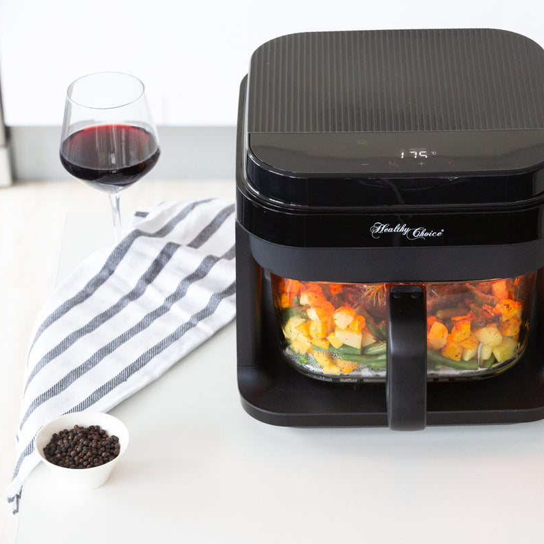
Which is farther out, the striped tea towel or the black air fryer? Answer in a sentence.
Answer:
The striped tea towel is more distant.
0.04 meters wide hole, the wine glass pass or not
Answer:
no
